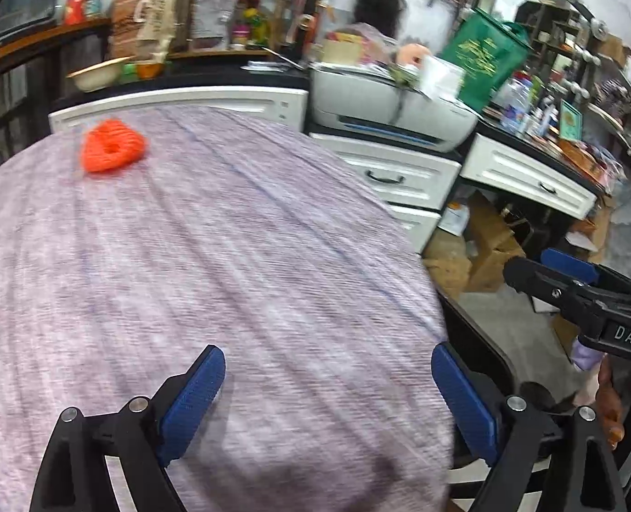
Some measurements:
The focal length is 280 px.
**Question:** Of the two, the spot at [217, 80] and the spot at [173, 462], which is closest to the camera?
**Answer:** That's the spot at [173, 462].

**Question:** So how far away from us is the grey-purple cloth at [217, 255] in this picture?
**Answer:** 18.6 cm.

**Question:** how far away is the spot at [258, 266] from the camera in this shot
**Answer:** I'd say 18.4 cm.

